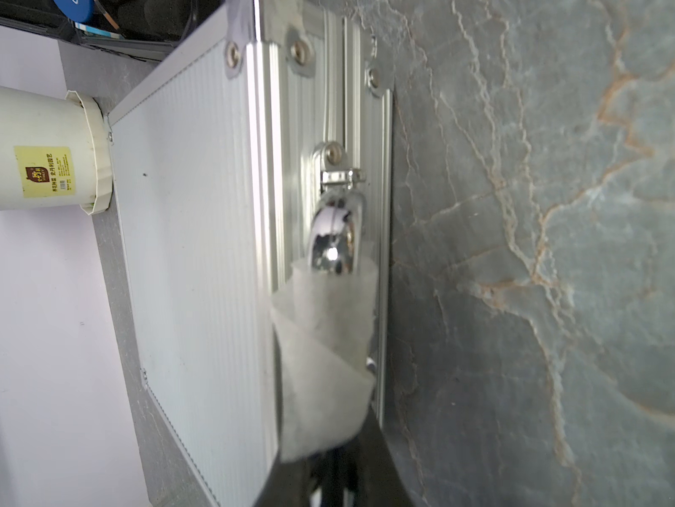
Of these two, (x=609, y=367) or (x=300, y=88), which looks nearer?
(x=300, y=88)

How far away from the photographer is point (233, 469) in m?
0.128

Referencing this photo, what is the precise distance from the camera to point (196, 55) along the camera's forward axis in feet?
0.316

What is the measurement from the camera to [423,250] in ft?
0.459

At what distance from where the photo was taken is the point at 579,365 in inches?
4.40

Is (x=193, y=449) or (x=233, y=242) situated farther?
(x=193, y=449)

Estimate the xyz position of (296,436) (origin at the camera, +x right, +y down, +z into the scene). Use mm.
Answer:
(-10, 41, 68)

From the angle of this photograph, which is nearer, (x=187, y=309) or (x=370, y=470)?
(x=370, y=470)

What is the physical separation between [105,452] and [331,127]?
730mm

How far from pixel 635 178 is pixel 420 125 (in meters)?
0.075

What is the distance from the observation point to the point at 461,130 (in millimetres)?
122

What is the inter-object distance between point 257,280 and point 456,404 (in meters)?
0.117

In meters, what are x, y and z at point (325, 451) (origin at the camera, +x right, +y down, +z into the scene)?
(-0.003, 0.045, 0.069)

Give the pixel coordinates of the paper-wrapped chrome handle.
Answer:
[332,246]

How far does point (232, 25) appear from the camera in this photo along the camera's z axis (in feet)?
0.255

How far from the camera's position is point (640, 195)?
9.5cm

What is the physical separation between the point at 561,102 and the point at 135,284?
0.888ft

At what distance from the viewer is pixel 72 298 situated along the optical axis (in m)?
0.492
